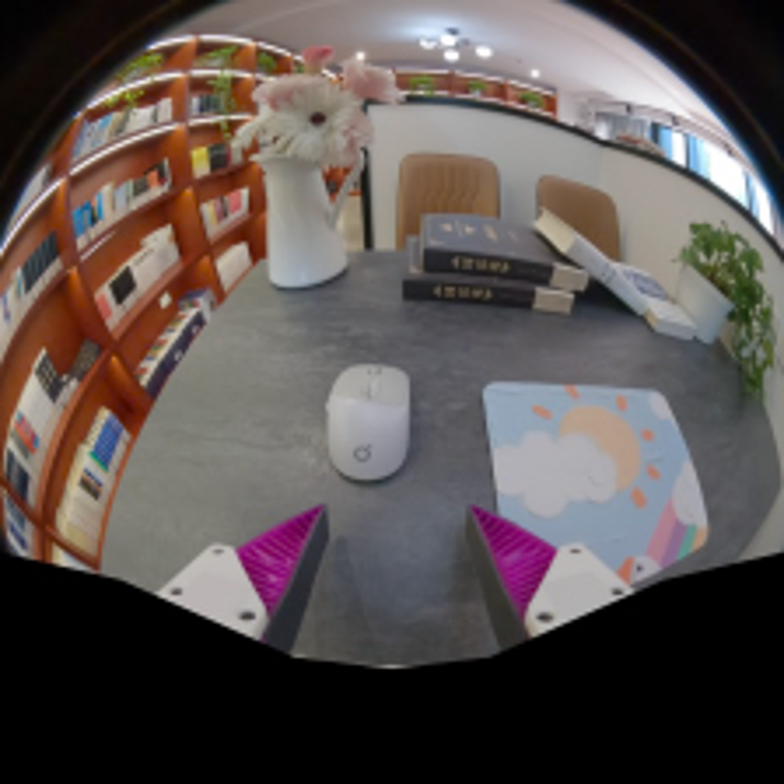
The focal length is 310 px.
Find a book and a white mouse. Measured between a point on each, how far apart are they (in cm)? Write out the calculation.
Book: pixel (484, 246), depth ≈ 35.5 cm
White mouse: pixel (369, 407), depth ≈ 21.7 cm
Offset across the image ≈ 24.1 cm
Depth offset = 35.5 - 21.7 = 13.8 cm
Straight-line distance = √(offset across the image² + depth offset²) = √(24.1² + 13.8²) = 27.8 cm
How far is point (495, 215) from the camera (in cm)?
103.6
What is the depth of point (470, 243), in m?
0.36
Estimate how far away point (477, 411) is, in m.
0.26
